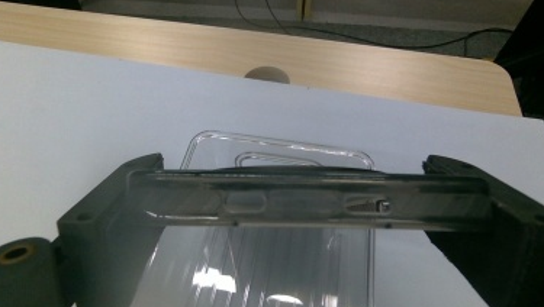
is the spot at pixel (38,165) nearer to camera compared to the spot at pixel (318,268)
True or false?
False
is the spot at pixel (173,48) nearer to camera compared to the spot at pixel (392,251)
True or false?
False
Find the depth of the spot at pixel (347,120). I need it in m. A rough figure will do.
Approximately 0.28 meters
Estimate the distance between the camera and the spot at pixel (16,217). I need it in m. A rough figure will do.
Approximately 0.23 meters
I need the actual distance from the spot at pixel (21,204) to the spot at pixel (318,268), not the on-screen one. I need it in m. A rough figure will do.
Approximately 0.23 meters
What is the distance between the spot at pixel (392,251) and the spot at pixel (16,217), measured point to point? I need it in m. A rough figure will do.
Approximately 0.27 meters
